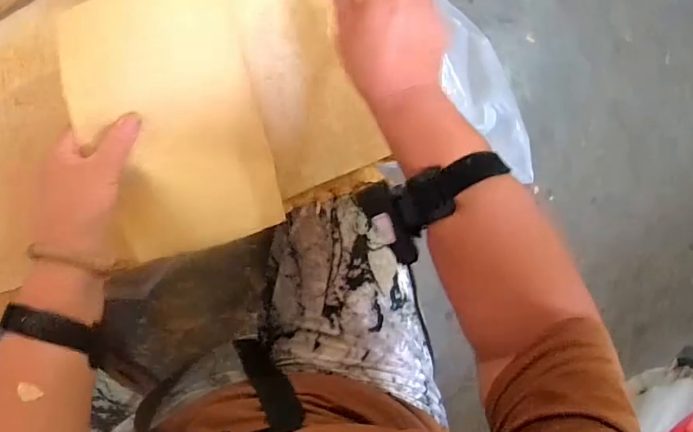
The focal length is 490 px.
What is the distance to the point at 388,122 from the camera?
368 mm

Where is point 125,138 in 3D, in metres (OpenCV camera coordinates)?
(-0.169, -0.063, 0.349)

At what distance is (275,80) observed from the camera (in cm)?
43.7

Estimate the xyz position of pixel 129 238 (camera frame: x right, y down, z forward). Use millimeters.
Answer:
(-179, 17, 375)

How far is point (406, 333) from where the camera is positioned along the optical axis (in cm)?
49.0

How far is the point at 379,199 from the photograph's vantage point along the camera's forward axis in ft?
1.271

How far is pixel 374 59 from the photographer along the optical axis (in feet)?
1.192

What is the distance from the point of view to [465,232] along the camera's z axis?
33.5 cm

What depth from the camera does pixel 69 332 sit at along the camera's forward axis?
2.998ft

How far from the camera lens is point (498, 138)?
602 millimetres

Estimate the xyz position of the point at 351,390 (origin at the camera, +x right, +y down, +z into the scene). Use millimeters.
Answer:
(10, 160, 434)

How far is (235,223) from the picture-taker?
0.420 m
